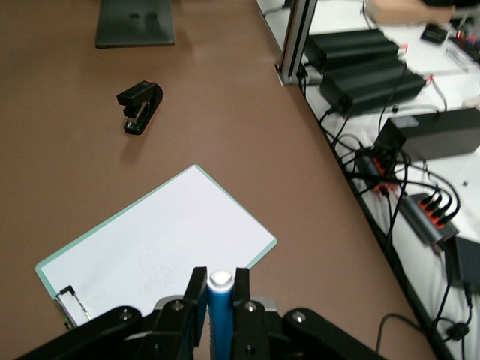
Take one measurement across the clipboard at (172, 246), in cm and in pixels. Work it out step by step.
Actual size ~ 30.7 cm
Edges: (63, 315), (239, 205)
Size in pixels = sqrt((239 - 63)**2 + (315 - 205)**2) = 208 px
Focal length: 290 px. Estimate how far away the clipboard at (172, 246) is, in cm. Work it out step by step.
Depth = focal length * actual size / size in pixels = 290 * 30.7 / 208 = 42.8 cm
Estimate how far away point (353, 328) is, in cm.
41.8
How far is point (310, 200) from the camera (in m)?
0.545
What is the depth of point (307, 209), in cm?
53.3
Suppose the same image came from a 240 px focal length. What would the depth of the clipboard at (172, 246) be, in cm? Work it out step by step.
Depth = focal length * actual size / size in pixels = 240 * 30.7 / 208 = 35.4 cm
